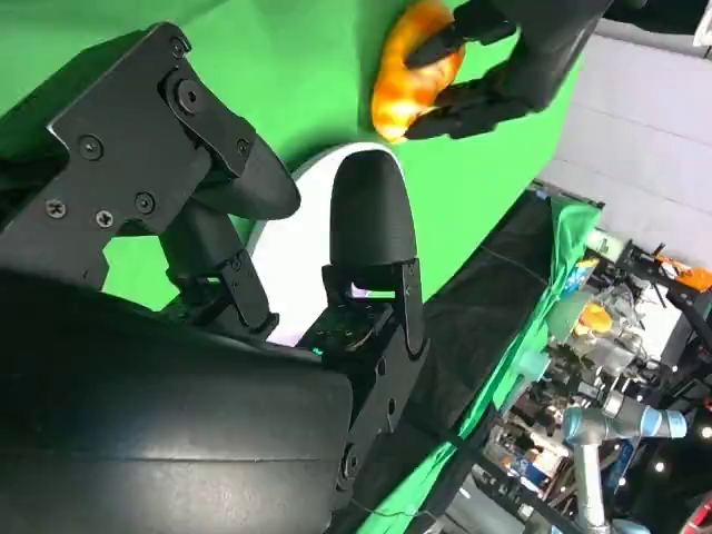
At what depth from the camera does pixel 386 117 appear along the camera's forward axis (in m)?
0.307

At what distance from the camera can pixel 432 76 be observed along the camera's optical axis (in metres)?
0.290

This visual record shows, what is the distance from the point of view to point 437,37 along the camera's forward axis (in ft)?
0.894

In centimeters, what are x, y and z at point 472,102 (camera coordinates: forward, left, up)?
(27.2, -7.3, 10.6)

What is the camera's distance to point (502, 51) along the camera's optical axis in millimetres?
430

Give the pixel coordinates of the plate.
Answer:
(297, 251)

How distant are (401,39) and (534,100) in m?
0.099

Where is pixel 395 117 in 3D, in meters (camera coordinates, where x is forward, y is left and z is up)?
(0.305, -0.028, 0.108)

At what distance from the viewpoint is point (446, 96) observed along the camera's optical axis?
0.291 metres

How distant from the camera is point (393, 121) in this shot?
12.13 inches

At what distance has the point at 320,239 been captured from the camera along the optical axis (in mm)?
343

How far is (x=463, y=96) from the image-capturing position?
27.8 cm
